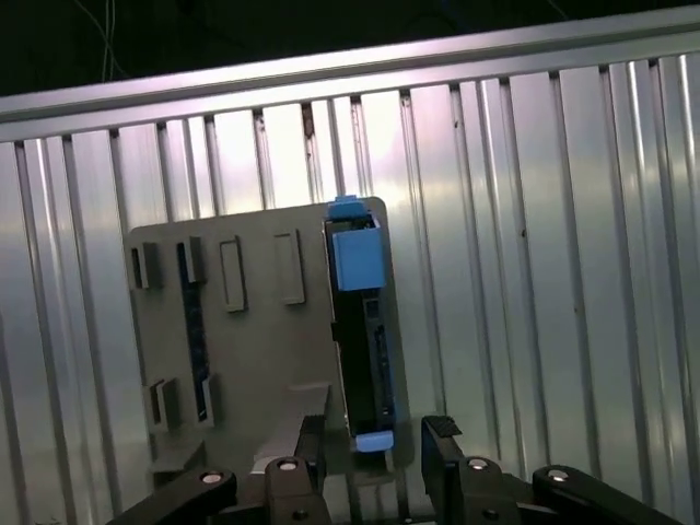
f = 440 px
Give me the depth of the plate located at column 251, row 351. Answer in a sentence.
In camera coordinates, the plate located at column 251, row 351 has a depth of 346 millimetres.

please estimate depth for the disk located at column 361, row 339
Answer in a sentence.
The distance between the lens and the disk located at column 361, row 339 is 196 millimetres.

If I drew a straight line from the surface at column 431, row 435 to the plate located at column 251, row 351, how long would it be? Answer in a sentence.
In the real scene, the surface at column 431, row 435 and the plate located at column 251, row 351 are separated by 231 millimetres, point to point.

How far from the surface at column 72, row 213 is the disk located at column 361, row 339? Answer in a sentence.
The disk located at column 361, row 339 and the surface at column 72, row 213 are 297 millimetres apart.

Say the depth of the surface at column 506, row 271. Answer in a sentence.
The range from the camera to the surface at column 506, row 271 is 351 millimetres.

